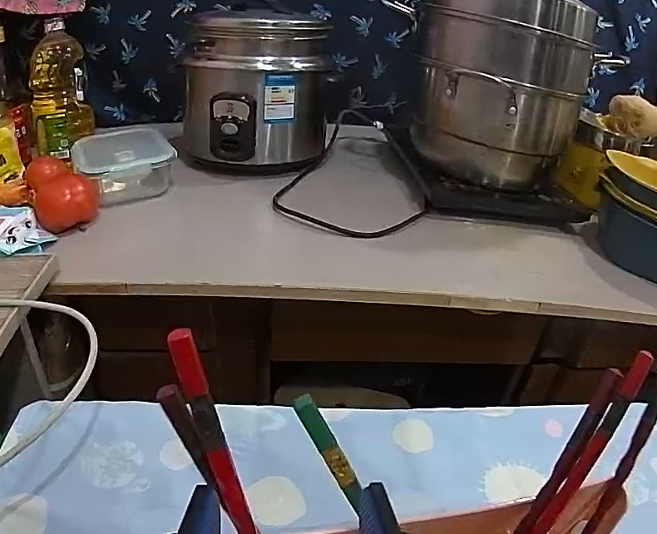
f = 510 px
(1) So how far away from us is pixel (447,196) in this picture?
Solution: Around 0.726 m
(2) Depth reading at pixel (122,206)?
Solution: Around 0.691 m
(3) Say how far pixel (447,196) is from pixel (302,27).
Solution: Around 0.333 m
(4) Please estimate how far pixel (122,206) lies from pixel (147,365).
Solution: Around 0.239 m
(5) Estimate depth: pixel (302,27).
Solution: Around 0.724 m
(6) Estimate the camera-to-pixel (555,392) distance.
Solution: Around 0.824 m
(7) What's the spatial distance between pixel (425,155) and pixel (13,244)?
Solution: Around 0.596 m
